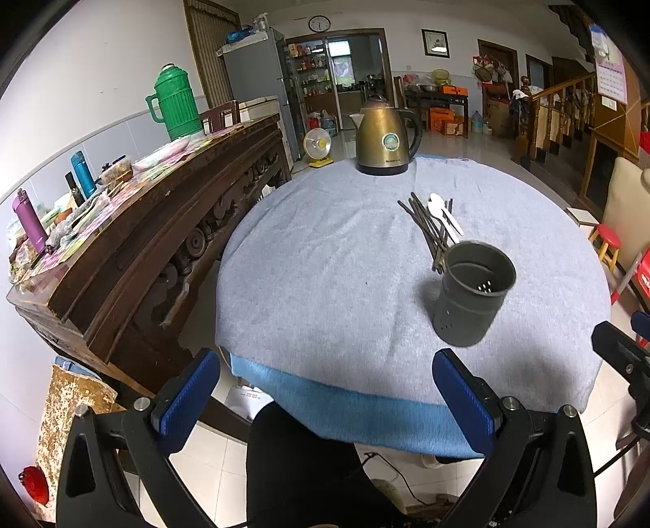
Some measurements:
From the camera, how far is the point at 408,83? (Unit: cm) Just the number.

309.3

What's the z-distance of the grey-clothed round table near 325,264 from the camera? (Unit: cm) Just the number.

40.4

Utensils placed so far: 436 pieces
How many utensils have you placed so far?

436 pieces

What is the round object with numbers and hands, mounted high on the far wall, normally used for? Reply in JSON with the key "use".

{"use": "telling the time"}

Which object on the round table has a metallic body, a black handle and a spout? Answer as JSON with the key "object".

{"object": "kettle"}

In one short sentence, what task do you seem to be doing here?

I seem to be sorting utensils between the round table and the dark cup.

